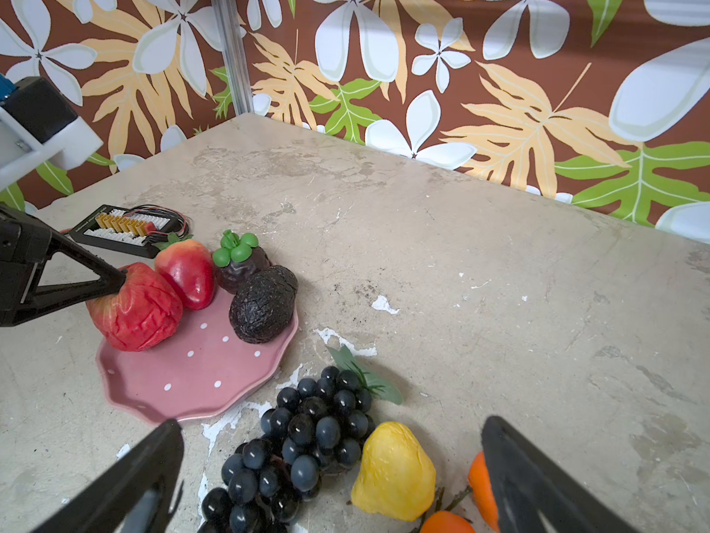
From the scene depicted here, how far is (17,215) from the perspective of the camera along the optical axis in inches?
6.72

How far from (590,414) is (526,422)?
5.8cm

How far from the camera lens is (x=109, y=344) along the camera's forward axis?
0.908 ft

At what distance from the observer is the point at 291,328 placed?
29.8 cm

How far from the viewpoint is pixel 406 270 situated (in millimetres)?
387

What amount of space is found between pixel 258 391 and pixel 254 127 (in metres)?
0.595

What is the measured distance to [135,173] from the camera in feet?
1.736

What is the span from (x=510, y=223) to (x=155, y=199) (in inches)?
22.20

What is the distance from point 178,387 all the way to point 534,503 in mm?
284

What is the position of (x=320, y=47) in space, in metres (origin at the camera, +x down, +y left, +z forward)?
(-0.410, 0.073, 0.596)

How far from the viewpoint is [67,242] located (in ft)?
0.628

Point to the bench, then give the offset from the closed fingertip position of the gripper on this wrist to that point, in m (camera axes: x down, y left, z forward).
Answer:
(459, 276), offset (-0.038, -0.135, 0.290)

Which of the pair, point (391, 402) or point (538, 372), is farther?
point (538, 372)

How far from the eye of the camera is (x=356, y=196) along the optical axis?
1.624 feet

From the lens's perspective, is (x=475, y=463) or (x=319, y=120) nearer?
(x=475, y=463)

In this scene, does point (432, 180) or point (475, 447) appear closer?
point (475, 447)

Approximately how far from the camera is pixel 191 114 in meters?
0.669

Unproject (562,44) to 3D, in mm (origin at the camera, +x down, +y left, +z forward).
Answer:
(-279, -277, 429)
